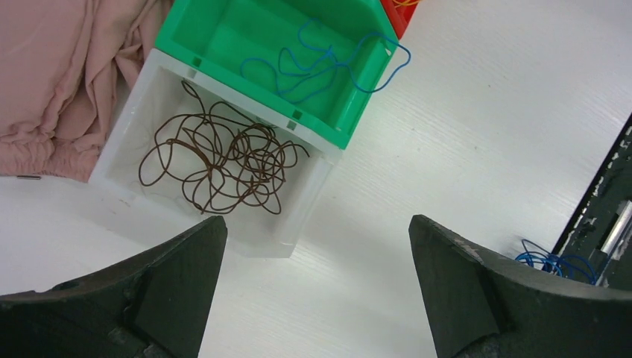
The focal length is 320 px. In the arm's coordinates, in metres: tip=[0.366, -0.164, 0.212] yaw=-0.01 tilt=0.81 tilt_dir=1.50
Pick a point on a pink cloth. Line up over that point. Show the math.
Pink cloth: at (71, 40)
Where the gripper would land: (307, 187)
Offset right in the picture ≈ -0.185 m
Offset up in the picture ≈ 0.121 m
Picture right, in the arm's axes = (cos(yaw), sin(yaw)) = (cos(-0.01), sin(-0.01)) = (1.000, -0.010)
Picture up, in the arm's axes = (-sin(yaw), cos(yaw)) = (0.010, 1.000)
Move = offset right × picture right + offset up × picture up = -0.185 × (1.000, -0.010) + 0.121 × (0.010, 1.000) = (-0.184, 0.123) m
Goal = tip + move = (0.366, -0.164) + (-0.184, 0.123) = (0.182, -0.041) m
Distance to move = √((-0.184)² + 0.123²) = 0.221 m
Lined up before moving (within 0.02 m)? 0.221 ≥ 0.02, so no
